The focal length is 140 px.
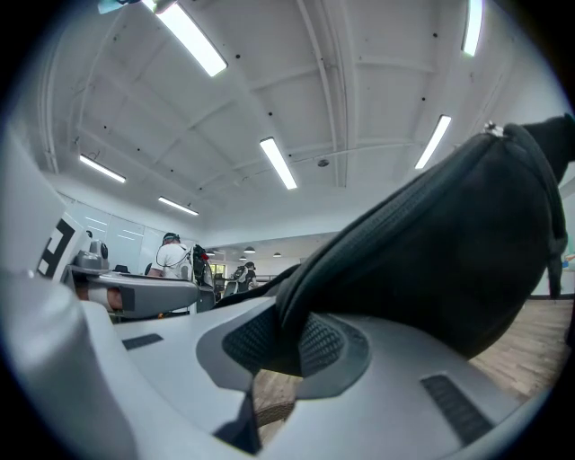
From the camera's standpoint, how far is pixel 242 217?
435.7cm

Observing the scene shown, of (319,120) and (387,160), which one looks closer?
(319,120)

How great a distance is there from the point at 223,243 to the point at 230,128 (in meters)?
3.511

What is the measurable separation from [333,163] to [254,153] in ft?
6.195

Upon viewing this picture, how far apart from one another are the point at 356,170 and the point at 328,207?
3.962 ft

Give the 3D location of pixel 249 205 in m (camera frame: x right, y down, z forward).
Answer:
(-1.339, -0.834, 4.373)

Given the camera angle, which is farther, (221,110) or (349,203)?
(349,203)

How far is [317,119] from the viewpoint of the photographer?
200.7cm

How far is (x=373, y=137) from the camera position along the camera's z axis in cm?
213.7

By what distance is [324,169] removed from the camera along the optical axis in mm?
3204

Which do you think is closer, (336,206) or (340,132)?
(340,132)

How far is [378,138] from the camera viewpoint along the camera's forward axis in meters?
2.133

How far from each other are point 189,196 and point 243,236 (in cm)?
239.3

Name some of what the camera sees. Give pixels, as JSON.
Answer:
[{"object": "bag", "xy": [448, 260]}]

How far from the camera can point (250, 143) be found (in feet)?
8.296

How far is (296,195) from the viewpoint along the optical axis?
3.951m

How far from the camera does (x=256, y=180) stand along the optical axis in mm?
3668

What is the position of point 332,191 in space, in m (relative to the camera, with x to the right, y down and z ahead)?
(1.232, -1.090, 3.656)
